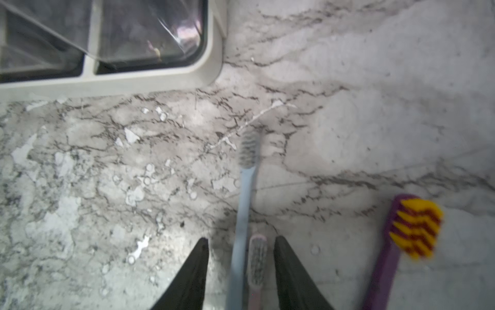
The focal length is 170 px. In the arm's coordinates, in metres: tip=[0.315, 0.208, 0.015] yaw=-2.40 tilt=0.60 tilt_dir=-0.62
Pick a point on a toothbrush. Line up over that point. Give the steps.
Toothbrush: pixel (250, 144)
Where the gripper would land: (242, 247)
Gap right in the picture ~ 0.004 m
Gap up in the picture ~ 0.055 m
Picture right, in the arm's axes = (cos(yaw), sin(yaw)) = (cos(-2.40), sin(-2.40)) = (-0.737, -0.675)
Picture up, in the arm's axes = (-sin(yaw), cos(yaw)) = (0.675, -0.737)
Move = gap right * picture right + gap up * picture up = 0.004 * (-0.737, -0.675) + 0.055 * (0.675, -0.737) = (0.034, -0.043) m
Target = tip + move = (0.315, 0.208) + (0.034, -0.043) = (0.349, 0.165) m
Length of the move = sqrt(0.034**2 + (-0.043)**2) = 0.055 m
Already lined up (within 0.02 m)? 0.055 >= 0.02, so no
